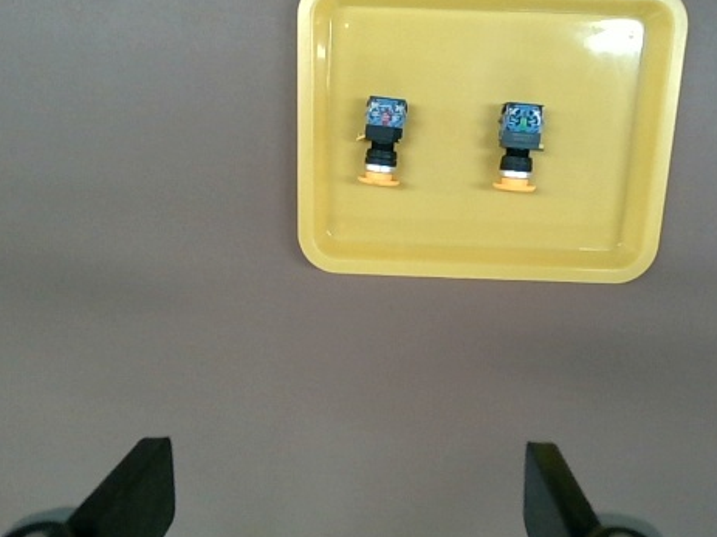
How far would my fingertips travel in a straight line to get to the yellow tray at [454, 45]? 44.7 cm
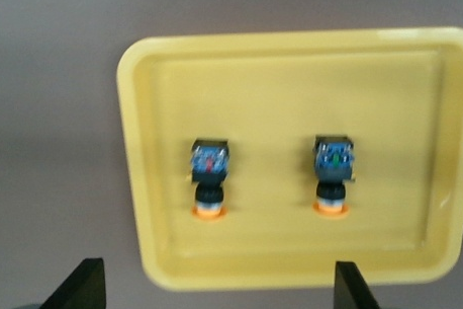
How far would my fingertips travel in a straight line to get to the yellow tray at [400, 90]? 28.7 cm
